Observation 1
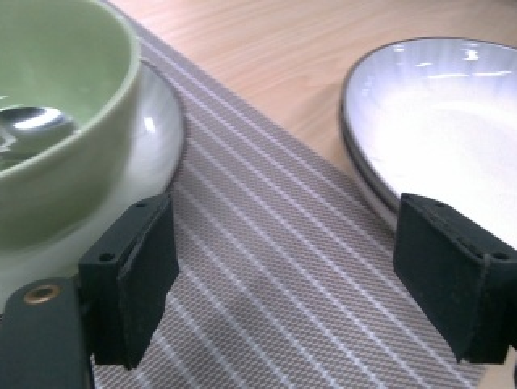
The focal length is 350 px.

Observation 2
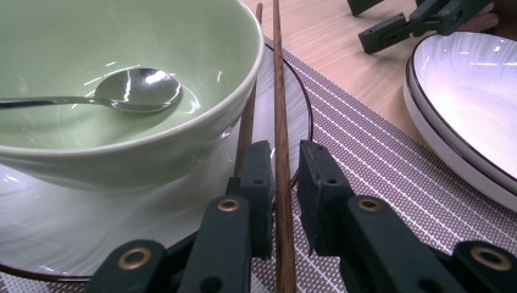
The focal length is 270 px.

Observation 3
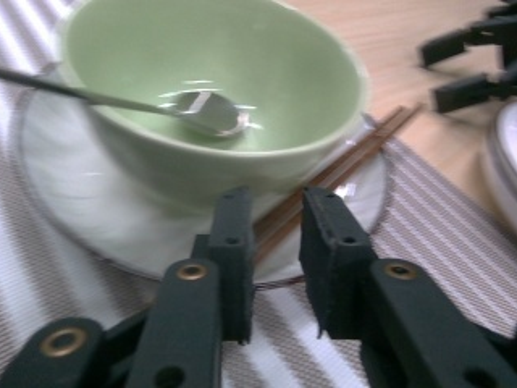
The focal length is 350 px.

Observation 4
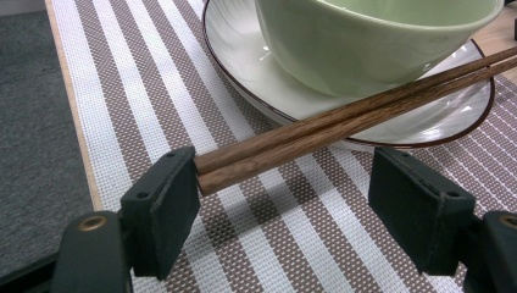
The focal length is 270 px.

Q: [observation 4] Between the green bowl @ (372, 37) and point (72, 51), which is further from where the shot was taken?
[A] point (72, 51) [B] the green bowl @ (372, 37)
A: A
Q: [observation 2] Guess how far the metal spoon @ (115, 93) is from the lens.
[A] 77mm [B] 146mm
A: B
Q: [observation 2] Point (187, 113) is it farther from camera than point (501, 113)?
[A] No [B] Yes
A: A
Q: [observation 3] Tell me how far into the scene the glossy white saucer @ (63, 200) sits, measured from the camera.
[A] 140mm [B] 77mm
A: A
